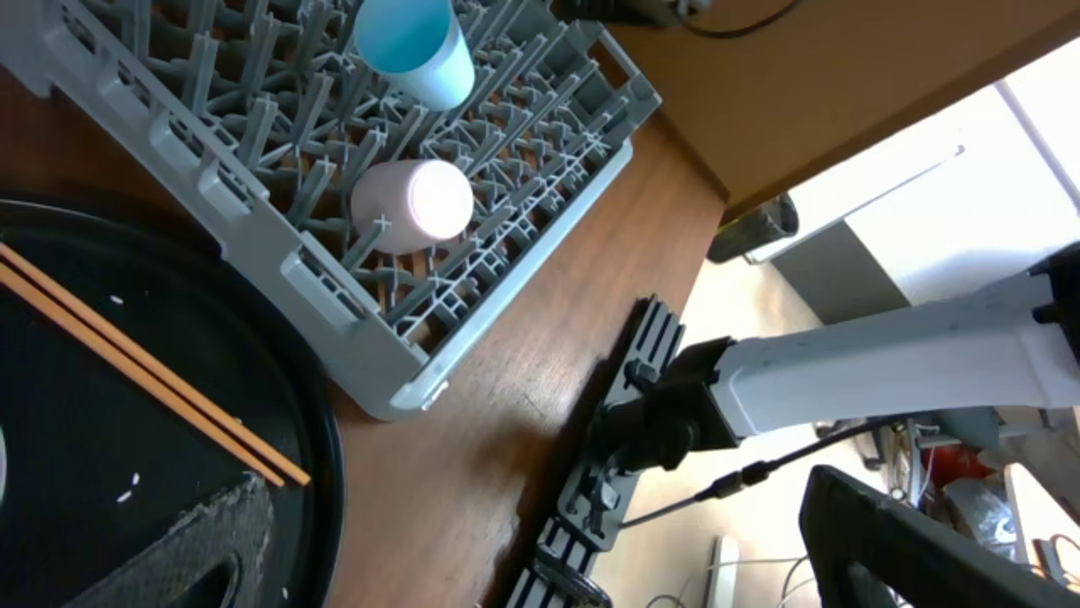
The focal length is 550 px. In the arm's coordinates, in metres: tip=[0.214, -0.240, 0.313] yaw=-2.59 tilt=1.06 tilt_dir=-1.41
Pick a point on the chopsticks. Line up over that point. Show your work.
Chopsticks: pixel (152, 380)
Going straight down, the gripper lands at: (236, 561)
Offset right in the picture ~ -0.073 m
Offset up in the picture ~ 0.100 m
Picture right, in the arm's axes = (cos(yaw), sin(yaw)) = (cos(-2.59), sin(-2.59)) = (-0.852, -0.524)
Picture up, in the arm's axes = (-sin(yaw), cos(yaw)) = (0.524, -0.852)
Move = offset right * picture right + offset up * picture up = -0.073 * (-0.852, -0.524) + 0.100 * (0.524, -0.852) = (0.115, -0.047) m
Goal = tip + move = (0.214, -0.240) + (0.115, -0.047) = (0.329, -0.287) m
Distance to move = sqrt(0.115**2 + (-0.047)**2) = 0.124 m
Already lined up (within 0.02 m)? 0.124 >= 0.02, so no
